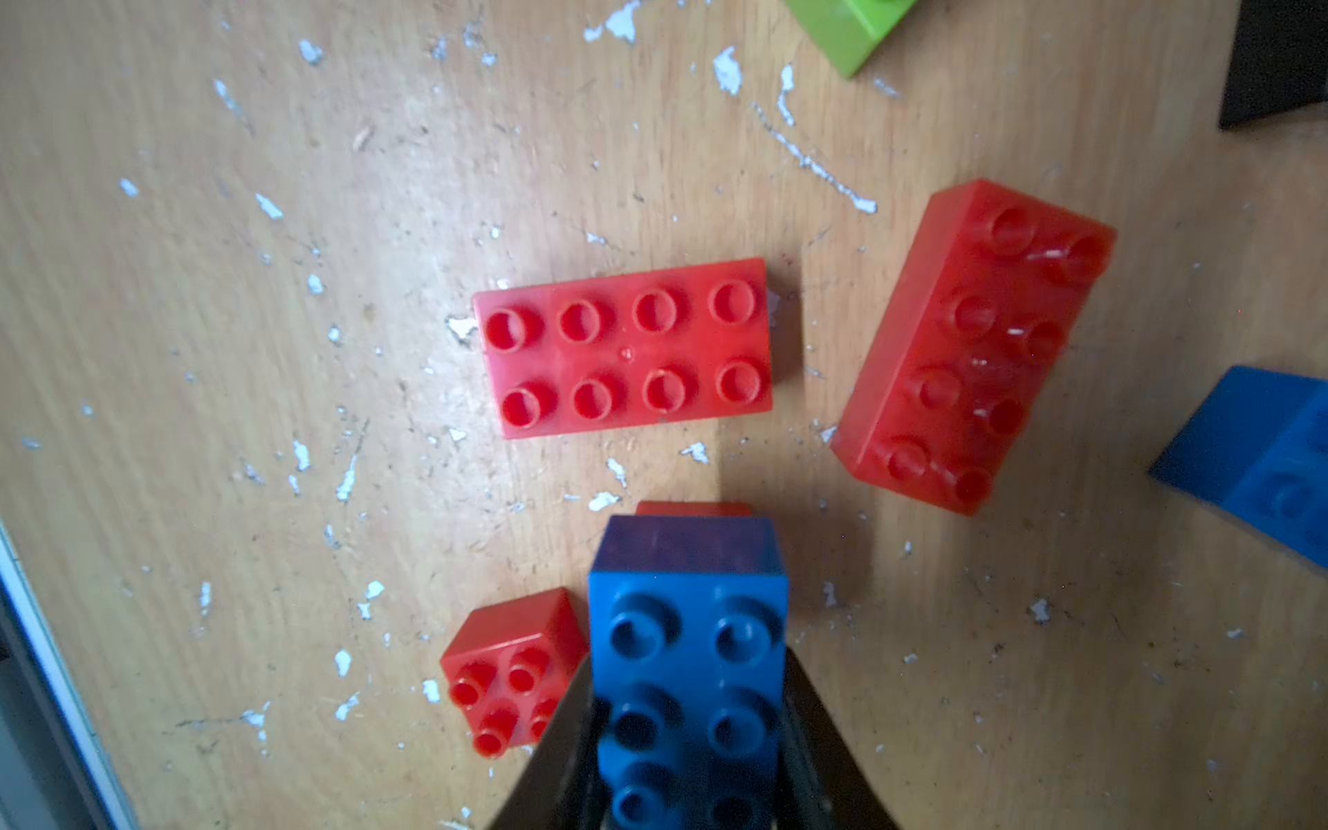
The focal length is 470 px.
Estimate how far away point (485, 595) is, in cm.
14.1
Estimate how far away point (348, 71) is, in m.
0.11
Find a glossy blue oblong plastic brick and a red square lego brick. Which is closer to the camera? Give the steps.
Glossy blue oblong plastic brick: at (689, 580), depth ≈ 7.3 cm
Red square lego brick: at (1007, 261), depth ≈ 9.3 cm
Depths: 7.3 < 9.3
Answer: glossy blue oblong plastic brick
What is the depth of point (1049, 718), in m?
0.14
